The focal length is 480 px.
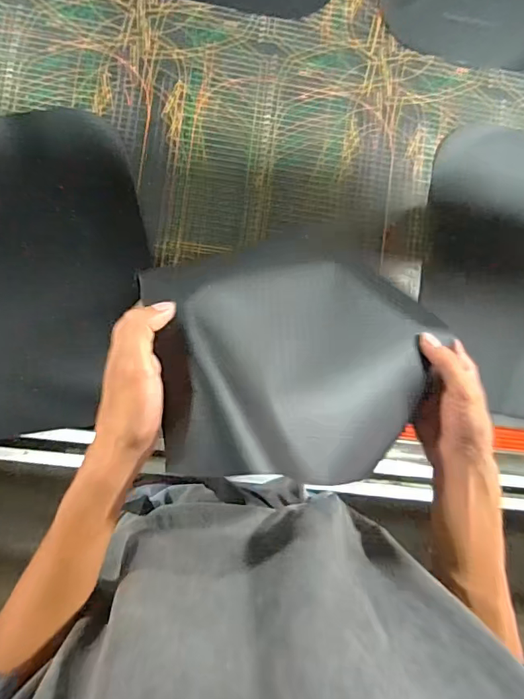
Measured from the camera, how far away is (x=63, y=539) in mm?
330

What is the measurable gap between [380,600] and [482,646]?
0.250 ft

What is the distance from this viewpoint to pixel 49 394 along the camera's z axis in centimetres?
65.9

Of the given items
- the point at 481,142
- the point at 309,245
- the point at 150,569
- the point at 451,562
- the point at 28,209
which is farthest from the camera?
the point at 481,142

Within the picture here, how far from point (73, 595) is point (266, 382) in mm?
210

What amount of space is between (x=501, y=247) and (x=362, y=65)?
38.2cm

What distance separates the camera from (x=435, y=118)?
79.5cm

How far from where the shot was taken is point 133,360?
0.304 meters

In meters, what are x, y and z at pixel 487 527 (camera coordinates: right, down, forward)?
(0.200, 0.158, 0.463)

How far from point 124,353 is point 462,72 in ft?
2.625

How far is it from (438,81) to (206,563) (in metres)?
0.805

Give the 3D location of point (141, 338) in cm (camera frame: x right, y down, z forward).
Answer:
(-8.0, -0.7, 30.7)

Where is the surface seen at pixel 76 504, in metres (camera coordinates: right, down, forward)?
(-0.128, 0.105, 0.324)

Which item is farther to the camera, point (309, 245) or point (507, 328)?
point (507, 328)

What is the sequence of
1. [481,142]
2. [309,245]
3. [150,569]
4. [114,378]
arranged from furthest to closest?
[481,142] > [309,245] > [150,569] > [114,378]

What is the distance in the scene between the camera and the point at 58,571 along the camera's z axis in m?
0.334

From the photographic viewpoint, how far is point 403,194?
2.555 feet

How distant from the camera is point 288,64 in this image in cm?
74.6

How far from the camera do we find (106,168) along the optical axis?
677 mm

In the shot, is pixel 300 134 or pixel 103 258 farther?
pixel 300 134

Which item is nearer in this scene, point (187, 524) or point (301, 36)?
point (187, 524)

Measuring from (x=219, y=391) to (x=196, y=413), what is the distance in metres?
0.022

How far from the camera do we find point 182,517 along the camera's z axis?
46.1 cm
